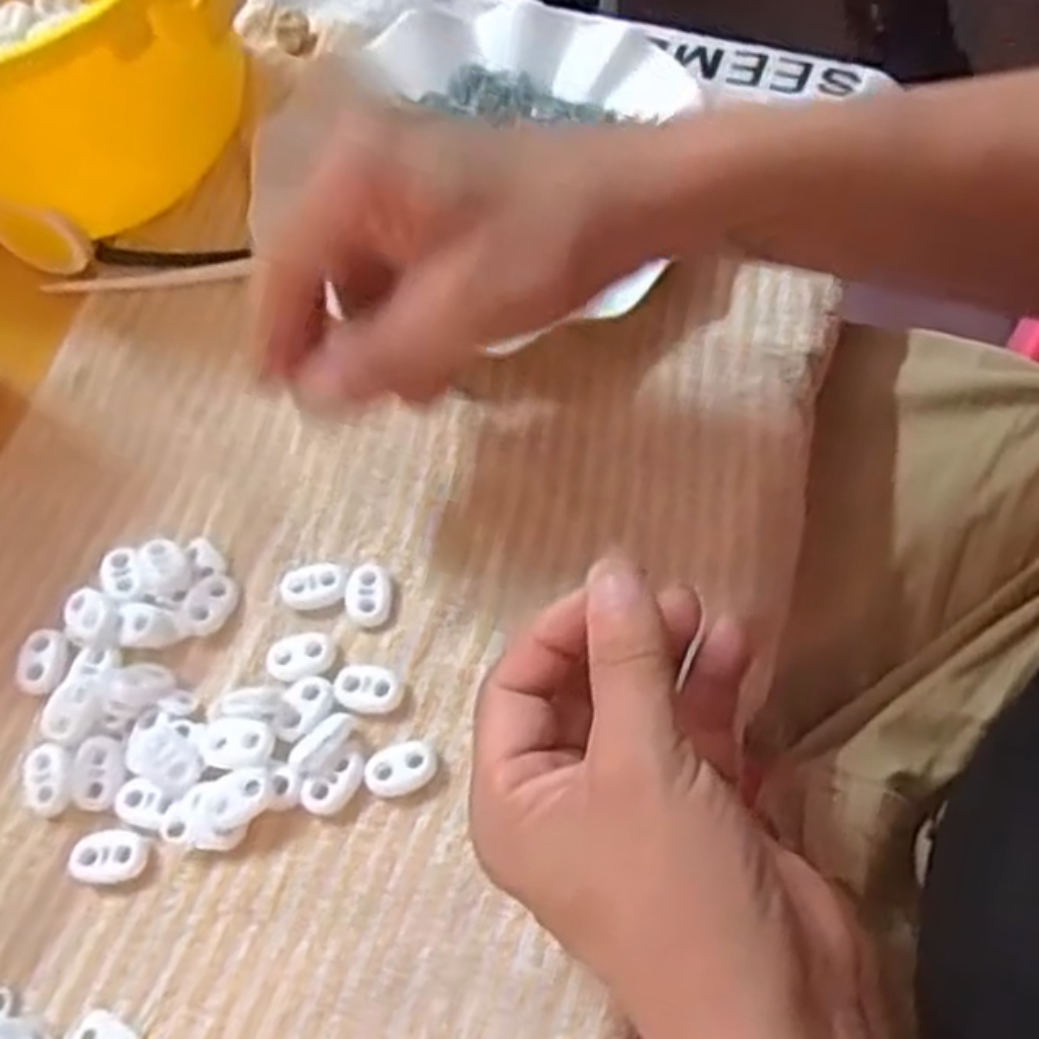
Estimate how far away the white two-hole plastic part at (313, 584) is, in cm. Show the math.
Endpoints: (277, 590), (347, 576)
Actual size ≈ 2.5 cm
Size in pixels = √((347 − 277)² + (590 − 576)²) = 71 px
Focal length ≈ 1100 px
Depth = focal length × actual size / size in pixels = 1100 × 2.5 / 71 = 38.7 cm
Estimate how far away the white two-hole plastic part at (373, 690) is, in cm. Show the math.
Endpoints: (333, 690), (404, 690)
Actual size ≈ 2.3 cm
Size in pixels = 404 − 333 = 71 px
Depth = focal length × actual size / size in pixels = 1100 × 2.3 / 71 = 35.6 cm
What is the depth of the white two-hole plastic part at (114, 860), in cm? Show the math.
Endpoints: (68, 857), (150, 857)
Actual size ≈ 2.5 cm
Size in pixels = 150 − 68 = 82 px
Depth = focal length × actual size / size in pixels = 1100 × 2.5 / 82 = 33.5 cm
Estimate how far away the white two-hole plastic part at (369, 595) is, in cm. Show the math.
Endpoints: (369, 562), (369, 629)
Actual size ≈ 2.3 cm
Size in pixels = 629 − 562 = 67 px
Depth = focal length × actual size / size in pixels = 1100 × 2.3 / 67 = 37.8 cm
